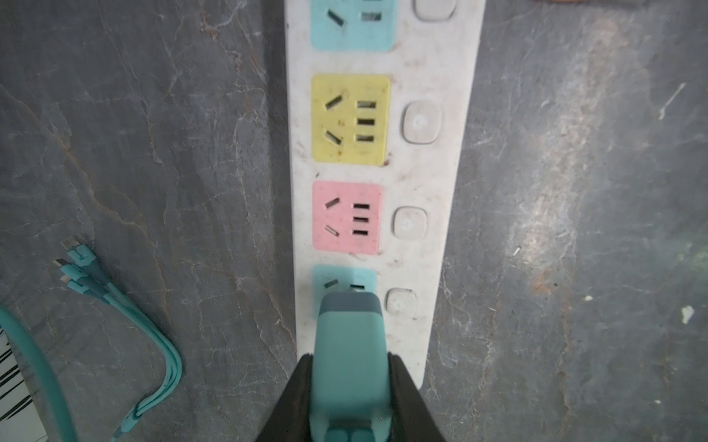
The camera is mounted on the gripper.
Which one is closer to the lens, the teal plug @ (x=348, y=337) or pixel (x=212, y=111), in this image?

teal plug @ (x=348, y=337)

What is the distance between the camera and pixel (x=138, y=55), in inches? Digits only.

6

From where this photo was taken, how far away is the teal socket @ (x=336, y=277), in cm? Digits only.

13

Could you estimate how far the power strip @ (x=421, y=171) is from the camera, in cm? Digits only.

11

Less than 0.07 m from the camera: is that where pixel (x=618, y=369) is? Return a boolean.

false

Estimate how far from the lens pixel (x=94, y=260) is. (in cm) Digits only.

19

